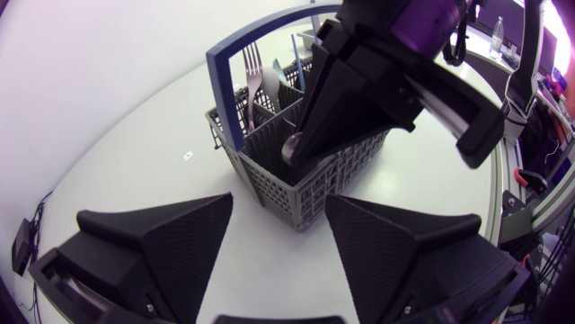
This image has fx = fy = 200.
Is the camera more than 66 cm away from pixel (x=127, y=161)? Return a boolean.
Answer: false
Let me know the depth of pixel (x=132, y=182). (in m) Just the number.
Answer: 0.328
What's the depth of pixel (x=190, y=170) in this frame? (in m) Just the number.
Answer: 0.329
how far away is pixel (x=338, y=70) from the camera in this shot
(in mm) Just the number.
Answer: 95
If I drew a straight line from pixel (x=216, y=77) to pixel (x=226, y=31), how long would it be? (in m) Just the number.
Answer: 0.695
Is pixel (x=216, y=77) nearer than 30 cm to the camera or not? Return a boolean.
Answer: true
